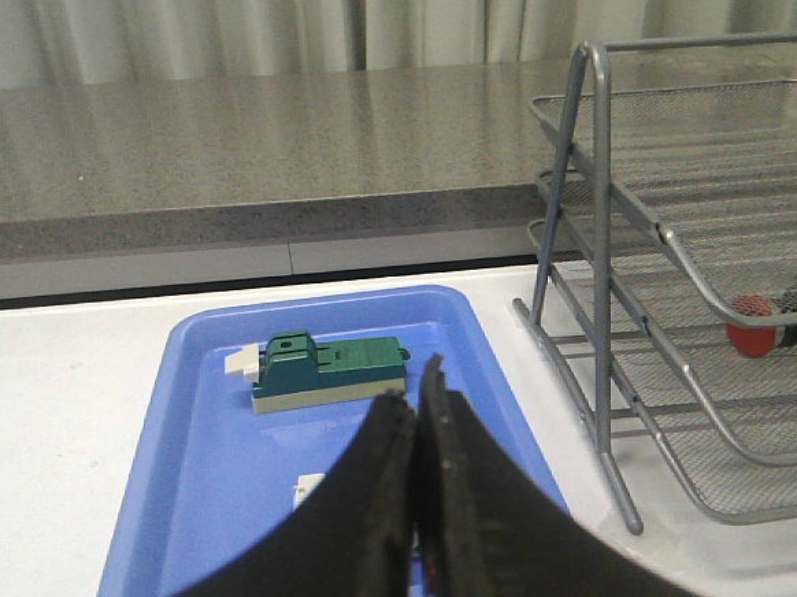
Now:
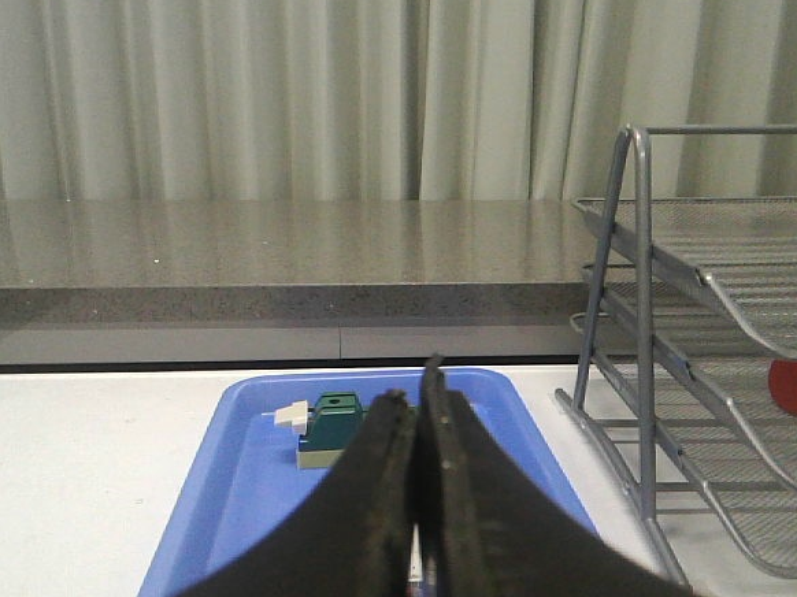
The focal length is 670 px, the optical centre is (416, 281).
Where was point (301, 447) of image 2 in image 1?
[256, 393]
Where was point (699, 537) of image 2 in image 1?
[649, 462]
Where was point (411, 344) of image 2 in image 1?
[364, 256]
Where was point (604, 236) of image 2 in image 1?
[560, 157]
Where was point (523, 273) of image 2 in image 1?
[479, 173]
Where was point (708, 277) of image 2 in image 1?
[668, 234]
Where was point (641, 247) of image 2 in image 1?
[599, 186]
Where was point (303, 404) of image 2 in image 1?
[253, 348]
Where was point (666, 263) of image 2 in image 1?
[625, 207]
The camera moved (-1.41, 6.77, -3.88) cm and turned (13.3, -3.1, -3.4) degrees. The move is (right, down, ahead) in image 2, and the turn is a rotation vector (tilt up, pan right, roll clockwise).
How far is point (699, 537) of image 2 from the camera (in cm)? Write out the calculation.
In image 1: (649, 462)
Lens distortion: small
Corrected for the turn = (649, 462) rotated by (-13.3, 3.1, 3.4) degrees = (699, 667)
Parallax in y = 667 - 537 = 130 px
Pixels from centre = 667 - 281 = 386 px
Depth = (focal length × move down - pixels from centre × move ahead) / parallax = (670 × 6.77 - 386 × (-3.88)) / 130 = (4535.9 - (-1497.68)) / 130 = 6033.58 / 130 = 46.4 cm
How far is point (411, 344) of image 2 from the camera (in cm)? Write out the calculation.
In image 1: (364, 256)
Lens distortion: small
Corrected for the turn = (364, 256) rotated by (-13.3, 3.1, 3.4) degrees = (397, 411)
Parallax in y = 411 - 344 = 67 px
Pixels from centre = 411 - 281 = 130 px
Depth = (focal length × move down - pixels from centre × move ahead) / parallax = (670 × 6.77 - 130 × (-3.88)) / 67 = (4535.9 - (-504.4)) / 67 = 5040.3 / 67 = 75.2 cm
